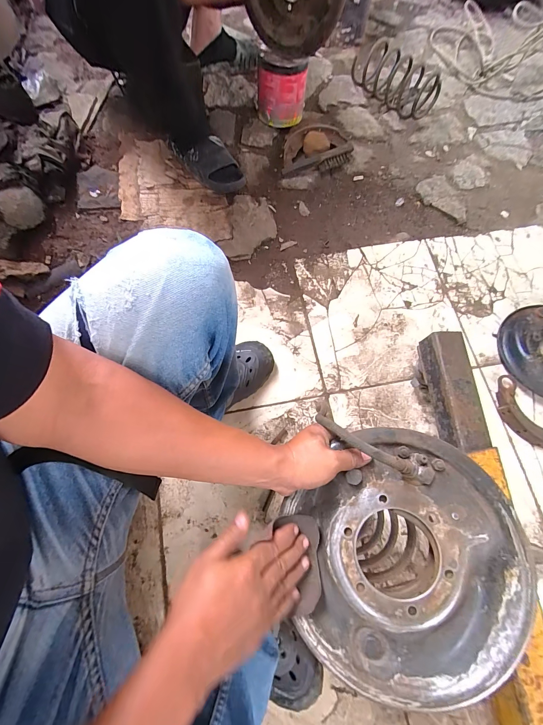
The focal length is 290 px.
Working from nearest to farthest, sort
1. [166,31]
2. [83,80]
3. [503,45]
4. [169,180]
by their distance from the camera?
1. [166,31]
2. [169,180]
3. [83,80]
4. [503,45]

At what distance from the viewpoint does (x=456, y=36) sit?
3.486 feet

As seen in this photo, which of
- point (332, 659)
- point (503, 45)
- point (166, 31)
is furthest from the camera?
point (503, 45)

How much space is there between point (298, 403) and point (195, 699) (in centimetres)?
51.8

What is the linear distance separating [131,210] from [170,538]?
0.829 metres

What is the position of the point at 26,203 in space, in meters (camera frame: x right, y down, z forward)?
(-0.588, -0.381, 0.706)

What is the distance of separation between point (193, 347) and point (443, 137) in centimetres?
115.5

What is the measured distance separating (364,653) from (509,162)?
130.5 cm

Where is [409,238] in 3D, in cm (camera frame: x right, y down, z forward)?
(39.7, -35.8, 84.9)

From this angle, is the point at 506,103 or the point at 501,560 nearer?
the point at 501,560

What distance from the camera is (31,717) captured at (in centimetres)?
23.0

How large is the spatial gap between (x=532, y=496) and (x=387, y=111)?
1212 millimetres

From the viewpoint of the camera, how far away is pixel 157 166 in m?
0.868

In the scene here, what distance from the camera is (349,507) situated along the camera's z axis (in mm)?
356

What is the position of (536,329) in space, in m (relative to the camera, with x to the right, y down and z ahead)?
(0.660, -0.082, 0.733)

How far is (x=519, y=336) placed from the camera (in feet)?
2.416

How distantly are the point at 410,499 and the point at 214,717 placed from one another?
13.00 inches

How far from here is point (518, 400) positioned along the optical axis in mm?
700

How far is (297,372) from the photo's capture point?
0.726 meters

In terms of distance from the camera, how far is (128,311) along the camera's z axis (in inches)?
10.10

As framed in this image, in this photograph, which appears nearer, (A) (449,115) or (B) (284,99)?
(B) (284,99)

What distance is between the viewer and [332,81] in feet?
3.312

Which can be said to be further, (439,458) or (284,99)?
(284,99)
